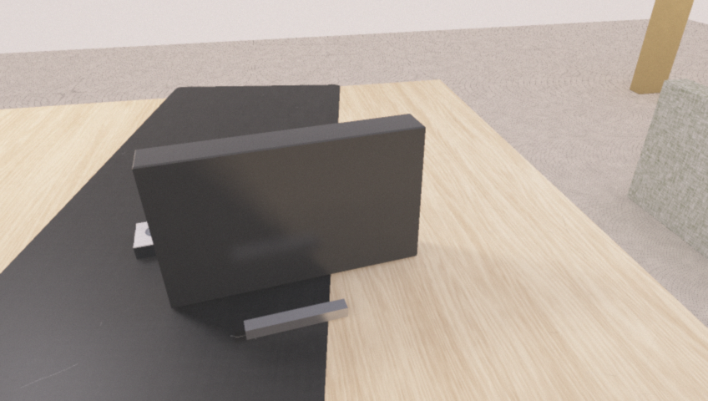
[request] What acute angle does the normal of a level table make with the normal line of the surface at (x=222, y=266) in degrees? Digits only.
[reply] 90
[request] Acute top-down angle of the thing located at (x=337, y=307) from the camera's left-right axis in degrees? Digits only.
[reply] 17
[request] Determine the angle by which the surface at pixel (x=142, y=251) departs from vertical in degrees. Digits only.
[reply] 0
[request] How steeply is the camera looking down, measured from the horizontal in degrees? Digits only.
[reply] 31
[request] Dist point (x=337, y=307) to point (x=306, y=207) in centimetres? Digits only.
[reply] 6.2
